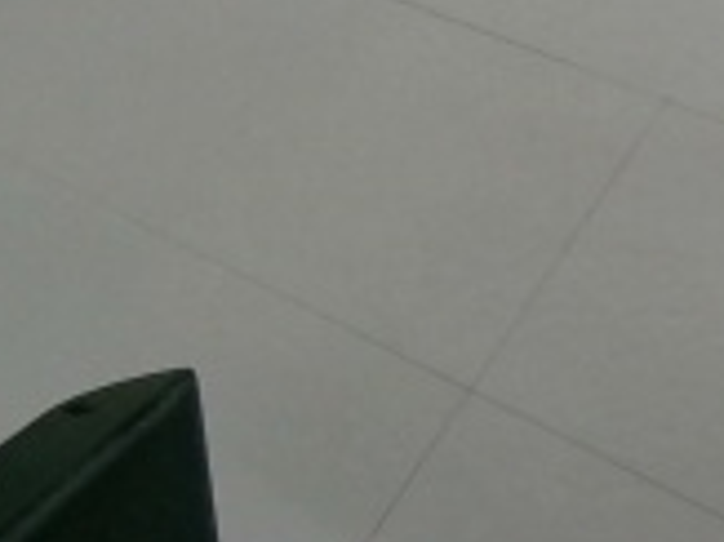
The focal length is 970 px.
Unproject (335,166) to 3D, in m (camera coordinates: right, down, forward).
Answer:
(-0.005, -0.026, 0.252)

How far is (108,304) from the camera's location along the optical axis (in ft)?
0.805

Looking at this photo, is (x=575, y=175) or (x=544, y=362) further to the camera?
(x=575, y=175)

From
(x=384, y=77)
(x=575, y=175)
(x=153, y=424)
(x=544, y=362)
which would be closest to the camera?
(x=153, y=424)

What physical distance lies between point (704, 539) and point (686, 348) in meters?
0.043

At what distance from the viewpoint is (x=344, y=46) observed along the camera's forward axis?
274 millimetres

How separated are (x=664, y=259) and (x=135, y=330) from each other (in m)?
0.123

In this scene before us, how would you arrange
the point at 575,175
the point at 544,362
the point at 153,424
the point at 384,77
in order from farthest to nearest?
the point at 384,77 → the point at 575,175 → the point at 544,362 → the point at 153,424

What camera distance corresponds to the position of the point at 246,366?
227mm

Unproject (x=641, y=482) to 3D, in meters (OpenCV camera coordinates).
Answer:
(0.057, 0.043, 0.189)

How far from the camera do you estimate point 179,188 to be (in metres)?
0.260

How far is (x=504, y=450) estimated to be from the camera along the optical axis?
200 millimetres

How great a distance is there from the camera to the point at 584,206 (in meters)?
0.228

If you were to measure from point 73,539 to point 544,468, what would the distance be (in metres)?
0.134

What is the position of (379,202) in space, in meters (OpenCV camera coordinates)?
(0.005, -0.016, 0.243)

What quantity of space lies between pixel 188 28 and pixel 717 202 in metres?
0.155

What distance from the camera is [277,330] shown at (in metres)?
0.230

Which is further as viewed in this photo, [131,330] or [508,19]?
[508,19]

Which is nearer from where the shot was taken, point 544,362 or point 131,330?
point 544,362

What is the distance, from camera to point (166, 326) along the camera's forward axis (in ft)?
0.782

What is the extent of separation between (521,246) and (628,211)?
2.7 centimetres

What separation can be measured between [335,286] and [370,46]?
2.97 inches

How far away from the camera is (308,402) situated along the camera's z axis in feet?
0.716
